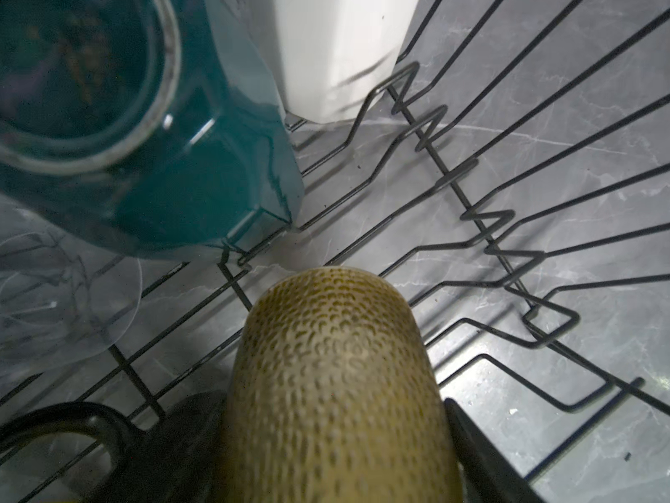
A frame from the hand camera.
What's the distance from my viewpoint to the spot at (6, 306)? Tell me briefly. 10.2 cm.
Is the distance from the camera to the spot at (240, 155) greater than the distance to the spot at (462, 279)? No
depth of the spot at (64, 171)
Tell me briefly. The spot at (64, 171) sits about 5.7 cm away.
